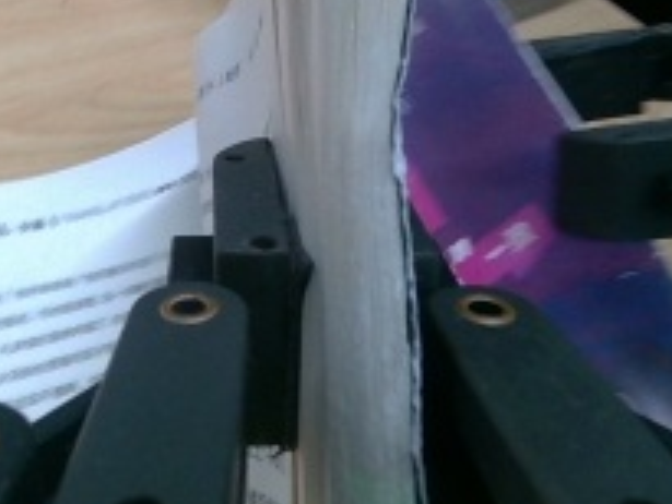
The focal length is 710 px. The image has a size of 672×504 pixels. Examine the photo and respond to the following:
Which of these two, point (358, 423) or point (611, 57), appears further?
point (611, 57)

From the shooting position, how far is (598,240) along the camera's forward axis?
6.41 inches

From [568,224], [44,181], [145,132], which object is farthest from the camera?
[145,132]

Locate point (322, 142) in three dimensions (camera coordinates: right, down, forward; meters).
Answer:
(-0.002, -0.012, 0.080)

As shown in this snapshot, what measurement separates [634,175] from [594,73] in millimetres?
71

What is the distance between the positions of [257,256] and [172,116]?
0.171m

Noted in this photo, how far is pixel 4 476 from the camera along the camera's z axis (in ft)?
0.176

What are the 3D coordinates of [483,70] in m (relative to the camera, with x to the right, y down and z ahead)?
(0.034, -0.042, 0.168)

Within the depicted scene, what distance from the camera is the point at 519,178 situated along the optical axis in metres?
0.169

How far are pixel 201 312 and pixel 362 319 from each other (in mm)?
17

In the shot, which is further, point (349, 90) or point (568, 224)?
point (568, 224)

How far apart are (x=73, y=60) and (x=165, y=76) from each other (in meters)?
0.032

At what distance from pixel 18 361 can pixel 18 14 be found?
0.457 ft

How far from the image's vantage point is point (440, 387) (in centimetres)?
7.2

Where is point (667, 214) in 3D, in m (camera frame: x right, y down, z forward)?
(0.064, -0.008, 0.147)

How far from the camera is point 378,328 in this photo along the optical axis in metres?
0.074

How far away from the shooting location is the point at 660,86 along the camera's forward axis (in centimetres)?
20.9

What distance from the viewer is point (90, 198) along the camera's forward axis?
0.651ft

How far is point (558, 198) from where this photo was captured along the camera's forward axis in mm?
155

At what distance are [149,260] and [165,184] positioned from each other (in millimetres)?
30

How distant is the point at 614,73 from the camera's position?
8.06 inches

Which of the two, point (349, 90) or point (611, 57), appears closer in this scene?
point (349, 90)

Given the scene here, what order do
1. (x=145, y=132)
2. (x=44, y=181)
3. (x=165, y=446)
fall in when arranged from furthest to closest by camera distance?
1. (x=145, y=132)
2. (x=44, y=181)
3. (x=165, y=446)
